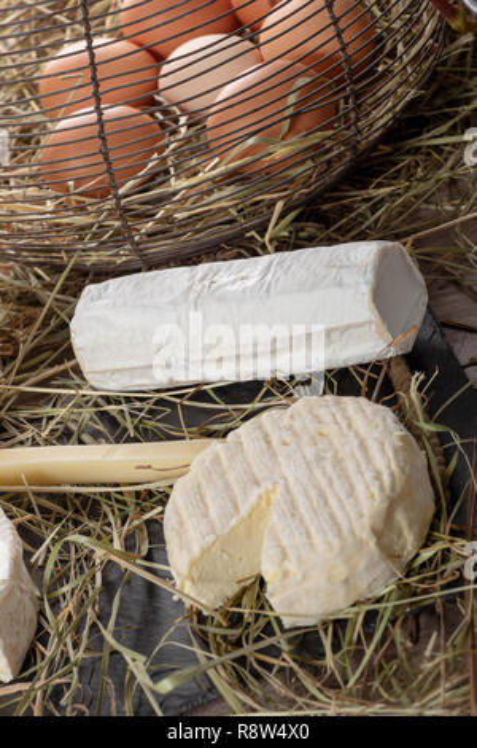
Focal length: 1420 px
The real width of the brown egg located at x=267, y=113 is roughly 1.7 inches.
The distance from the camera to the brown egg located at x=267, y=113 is 24.1 inches.
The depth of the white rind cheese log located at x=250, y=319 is 21.9 inches.
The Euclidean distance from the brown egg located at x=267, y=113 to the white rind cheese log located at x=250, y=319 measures 4.2 inches.
